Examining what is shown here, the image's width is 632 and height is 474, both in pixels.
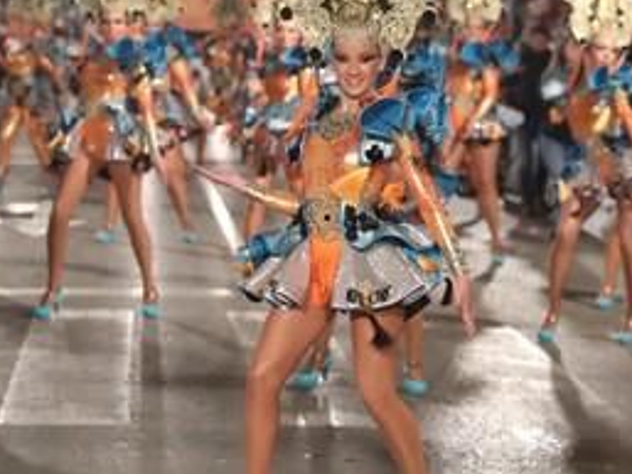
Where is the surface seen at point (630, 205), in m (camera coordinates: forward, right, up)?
(12.74, 1.92, 0.20)

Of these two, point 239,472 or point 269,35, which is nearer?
point 239,472

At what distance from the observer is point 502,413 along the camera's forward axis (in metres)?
10.2

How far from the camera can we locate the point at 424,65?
7.45 metres

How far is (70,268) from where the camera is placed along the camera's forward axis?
15.8 meters

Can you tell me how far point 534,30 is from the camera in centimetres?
2306

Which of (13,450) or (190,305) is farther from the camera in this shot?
(190,305)

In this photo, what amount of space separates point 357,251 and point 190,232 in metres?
10.8

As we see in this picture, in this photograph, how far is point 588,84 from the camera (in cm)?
1291

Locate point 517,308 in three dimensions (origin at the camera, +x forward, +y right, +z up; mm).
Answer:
(14162, 1369, -484)

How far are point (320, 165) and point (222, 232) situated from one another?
11.8 m

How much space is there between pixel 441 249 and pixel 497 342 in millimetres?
5324

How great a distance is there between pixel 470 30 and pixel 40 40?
9442mm

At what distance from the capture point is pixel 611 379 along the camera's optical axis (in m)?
11.3

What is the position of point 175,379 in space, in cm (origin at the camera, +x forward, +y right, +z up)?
(1096, -74, -75)

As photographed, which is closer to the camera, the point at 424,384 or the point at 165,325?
the point at 424,384

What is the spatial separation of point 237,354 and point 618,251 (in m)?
3.14

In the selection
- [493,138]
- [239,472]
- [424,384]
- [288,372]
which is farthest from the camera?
[493,138]

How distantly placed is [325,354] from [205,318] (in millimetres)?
2428

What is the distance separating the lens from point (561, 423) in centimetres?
1000

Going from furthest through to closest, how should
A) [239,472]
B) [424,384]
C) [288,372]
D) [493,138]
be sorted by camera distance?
[493,138] → [424,384] → [239,472] → [288,372]

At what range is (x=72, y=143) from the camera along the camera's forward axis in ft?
43.2

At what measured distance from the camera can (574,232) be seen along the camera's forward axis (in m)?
12.6
